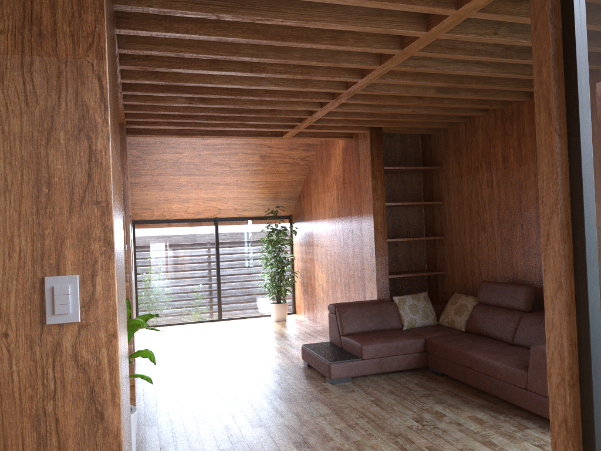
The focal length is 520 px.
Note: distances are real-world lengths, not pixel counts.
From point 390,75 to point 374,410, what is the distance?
7.68ft

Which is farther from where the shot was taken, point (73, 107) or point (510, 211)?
point (510, 211)

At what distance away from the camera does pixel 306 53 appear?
124 inches

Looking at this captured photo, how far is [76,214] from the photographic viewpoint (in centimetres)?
140

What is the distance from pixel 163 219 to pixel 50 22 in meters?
6.39

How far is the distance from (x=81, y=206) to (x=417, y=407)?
116 inches

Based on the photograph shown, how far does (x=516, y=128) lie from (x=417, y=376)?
230cm

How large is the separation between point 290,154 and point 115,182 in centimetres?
531

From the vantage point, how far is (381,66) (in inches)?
130

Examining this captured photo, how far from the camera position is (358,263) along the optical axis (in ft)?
19.0

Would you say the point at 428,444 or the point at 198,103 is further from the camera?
the point at 198,103

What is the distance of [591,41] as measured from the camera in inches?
74.1

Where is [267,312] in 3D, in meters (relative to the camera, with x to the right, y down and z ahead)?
(-0.65, 1.31, 8.09)

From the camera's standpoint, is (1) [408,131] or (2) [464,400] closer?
(2) [464,400]

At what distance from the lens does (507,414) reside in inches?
136

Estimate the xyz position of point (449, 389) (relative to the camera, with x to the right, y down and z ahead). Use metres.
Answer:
(1.09, 1.25, 4.04)

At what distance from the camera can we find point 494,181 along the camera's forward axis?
4825mm

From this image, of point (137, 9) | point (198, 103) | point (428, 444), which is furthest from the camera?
point (198, 103)

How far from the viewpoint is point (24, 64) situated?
137 cm

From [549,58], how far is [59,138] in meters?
1.72

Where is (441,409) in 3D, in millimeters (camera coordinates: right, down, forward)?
(913, 1251, 3597)

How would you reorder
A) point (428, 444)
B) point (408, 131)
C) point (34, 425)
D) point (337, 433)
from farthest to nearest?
point (408, 131) > point (337, 433) > point (428, 444) > point (34, 425)

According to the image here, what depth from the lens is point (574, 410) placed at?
6.40 ft
